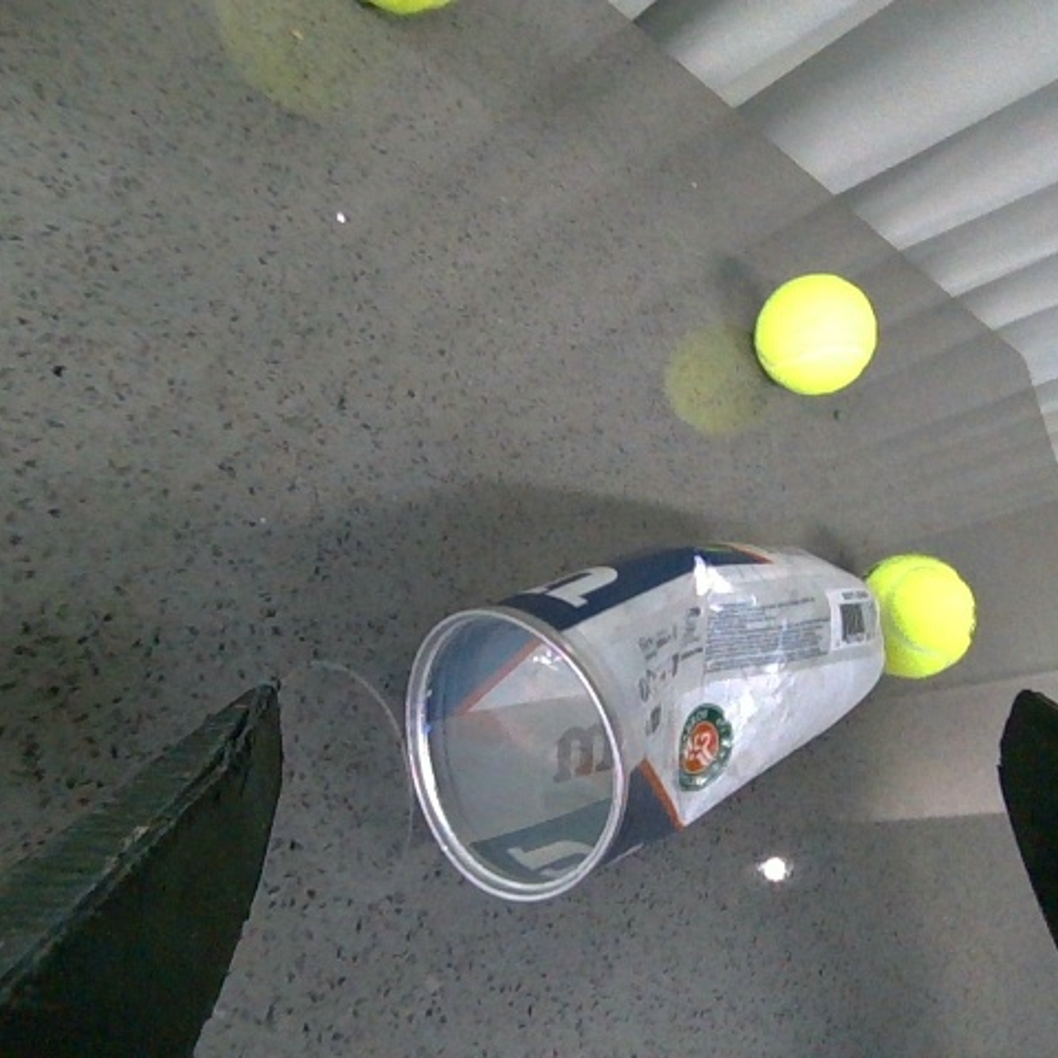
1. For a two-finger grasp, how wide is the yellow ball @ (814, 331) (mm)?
approximately 66 millimeters
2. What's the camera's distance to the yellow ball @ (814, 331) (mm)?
approximately 483 millimeters
